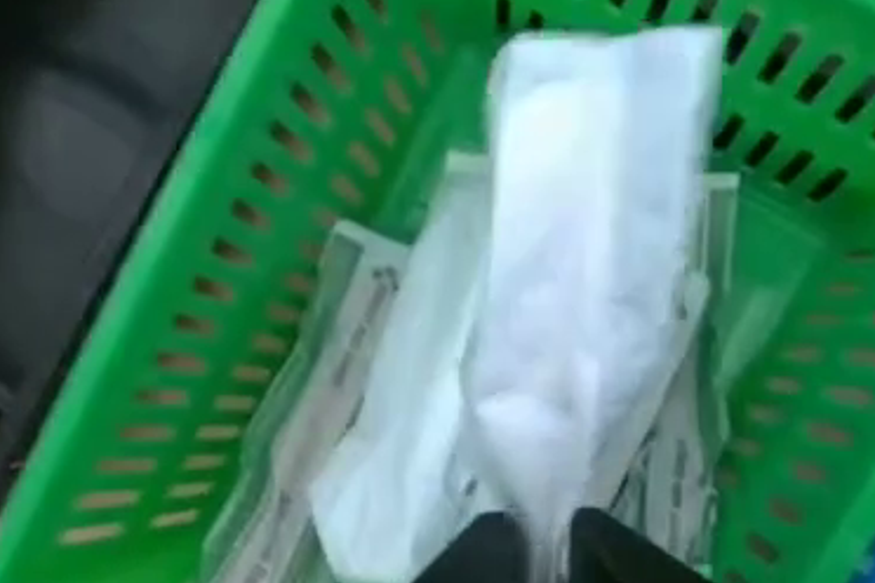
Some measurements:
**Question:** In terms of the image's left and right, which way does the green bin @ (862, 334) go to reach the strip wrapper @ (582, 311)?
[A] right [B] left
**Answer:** [B]

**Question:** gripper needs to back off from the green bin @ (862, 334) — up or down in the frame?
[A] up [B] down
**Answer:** [B]

